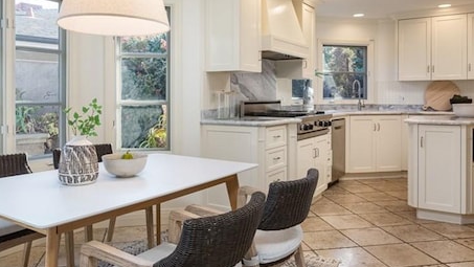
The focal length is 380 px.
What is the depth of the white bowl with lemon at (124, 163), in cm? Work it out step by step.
Endpoints: (102, 161), (147, 160)
Actual size ≈ 23.4 cm
Size in pixels = √((147 − 102)² + (161 − 160)²) = 45 px
Depth = focal length × actual size ÷ size in pixels = 380 × 23.4 ÷ 45 = 197.6 cm
